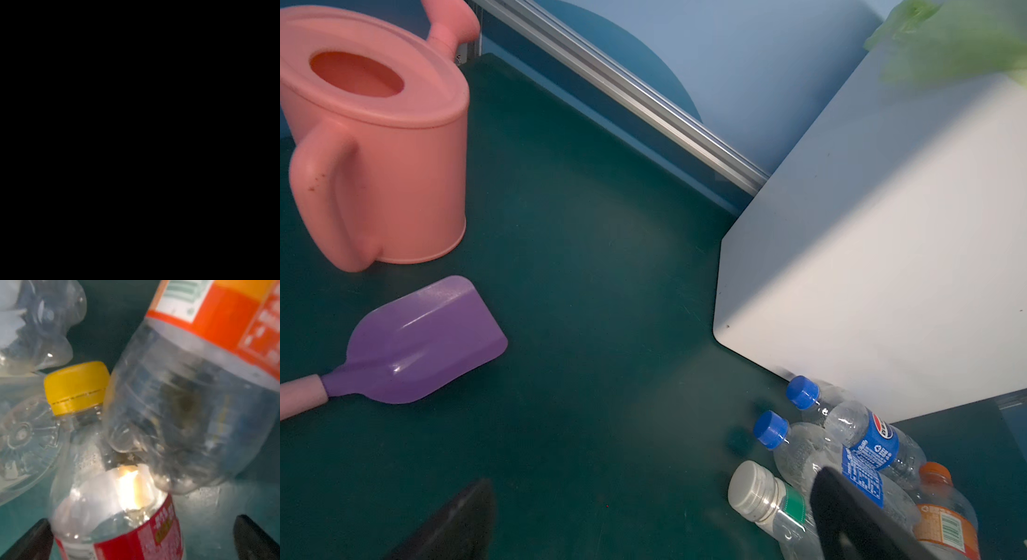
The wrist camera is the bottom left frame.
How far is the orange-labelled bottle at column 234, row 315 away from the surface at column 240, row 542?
They're about 8.8 centimeters apart.

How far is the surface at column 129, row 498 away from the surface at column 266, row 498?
They're about 9.2 centimeters apart.

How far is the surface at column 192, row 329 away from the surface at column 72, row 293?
They're about 6.0 centimeters apart.

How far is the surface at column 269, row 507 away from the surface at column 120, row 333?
They're about 13.3 centimeters apart.

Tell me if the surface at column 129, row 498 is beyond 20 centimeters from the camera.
no

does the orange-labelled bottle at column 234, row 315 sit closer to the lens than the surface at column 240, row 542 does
yes

